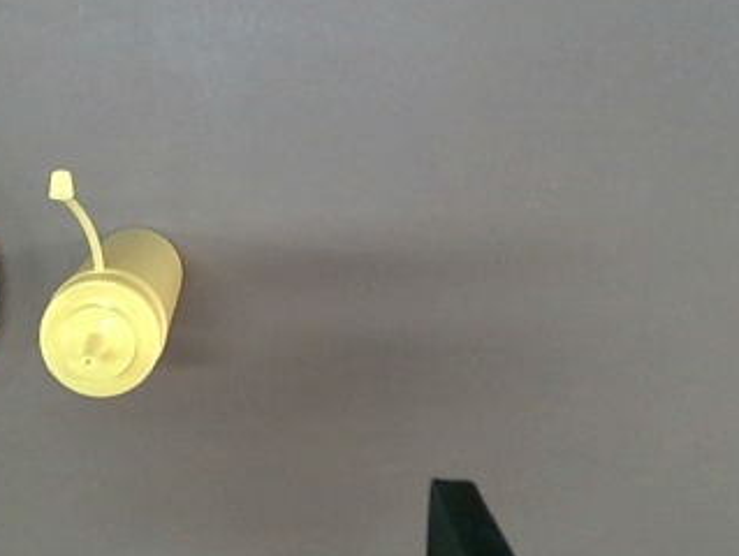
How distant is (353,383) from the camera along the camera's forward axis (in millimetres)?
637

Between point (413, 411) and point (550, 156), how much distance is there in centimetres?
19.8

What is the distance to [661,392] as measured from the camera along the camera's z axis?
0.668 meters

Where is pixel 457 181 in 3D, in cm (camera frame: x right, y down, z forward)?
(5.8, -6.6, 61.7)

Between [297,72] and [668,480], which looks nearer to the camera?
[297,72]

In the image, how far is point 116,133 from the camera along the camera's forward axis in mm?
579

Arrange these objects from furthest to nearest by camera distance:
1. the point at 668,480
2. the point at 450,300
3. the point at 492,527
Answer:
1. the point at 668,480
2. the point at 450,300
3. the point at 492,527

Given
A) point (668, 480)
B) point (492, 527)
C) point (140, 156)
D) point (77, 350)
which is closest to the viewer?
point (492, 527)

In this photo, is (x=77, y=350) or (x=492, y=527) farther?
(x=77, y=350)

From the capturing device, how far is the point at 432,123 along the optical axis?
606mm

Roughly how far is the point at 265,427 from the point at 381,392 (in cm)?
8.4

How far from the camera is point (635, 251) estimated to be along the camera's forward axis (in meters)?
0.644

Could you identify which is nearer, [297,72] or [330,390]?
[297,72]

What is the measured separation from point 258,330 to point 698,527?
341mm

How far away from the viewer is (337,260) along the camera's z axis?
617 mm

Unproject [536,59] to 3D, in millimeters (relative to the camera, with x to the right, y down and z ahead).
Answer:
(110, -147, 607)

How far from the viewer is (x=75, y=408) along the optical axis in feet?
2.018

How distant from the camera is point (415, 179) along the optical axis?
2.010 ft

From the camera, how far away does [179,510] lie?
0.640m

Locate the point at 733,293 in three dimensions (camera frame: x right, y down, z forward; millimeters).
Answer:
(246, 8, 660)

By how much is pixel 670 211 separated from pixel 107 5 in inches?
15.91

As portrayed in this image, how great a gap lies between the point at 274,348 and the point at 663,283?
270 mm

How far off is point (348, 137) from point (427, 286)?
11.5 centimetres
